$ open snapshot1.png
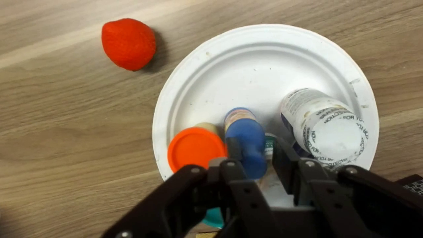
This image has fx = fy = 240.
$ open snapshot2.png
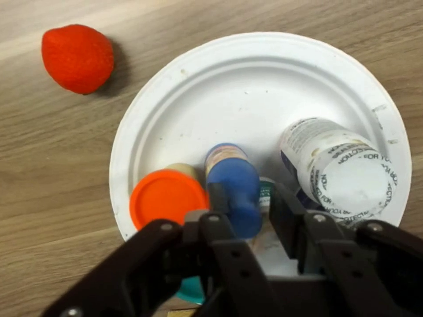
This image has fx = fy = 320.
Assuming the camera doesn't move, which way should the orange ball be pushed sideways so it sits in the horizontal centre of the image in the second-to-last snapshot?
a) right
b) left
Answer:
a
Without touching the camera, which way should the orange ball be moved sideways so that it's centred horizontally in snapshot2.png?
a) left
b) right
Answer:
b
